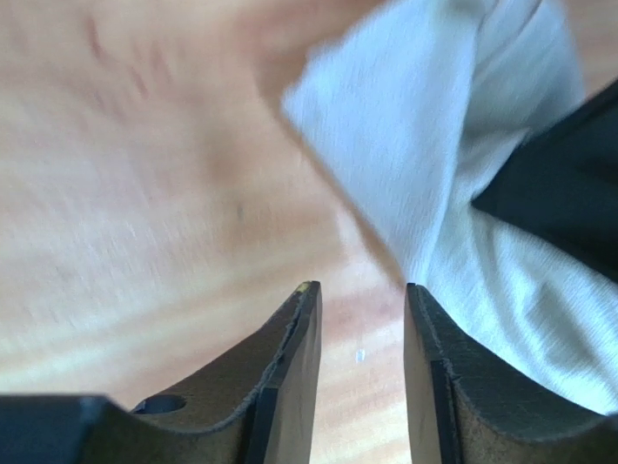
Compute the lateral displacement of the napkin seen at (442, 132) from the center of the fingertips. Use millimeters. Right by 22 mm.
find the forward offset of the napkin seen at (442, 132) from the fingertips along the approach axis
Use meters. 0.045 m.
